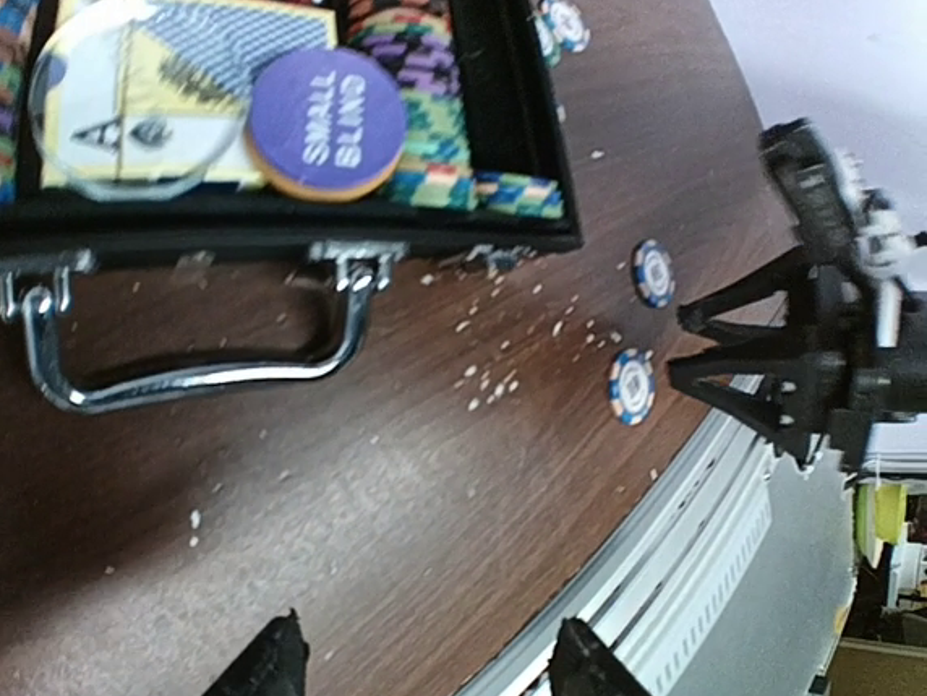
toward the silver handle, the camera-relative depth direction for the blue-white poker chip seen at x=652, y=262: closer
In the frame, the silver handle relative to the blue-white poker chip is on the left.
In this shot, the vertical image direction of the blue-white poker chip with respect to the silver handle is up.
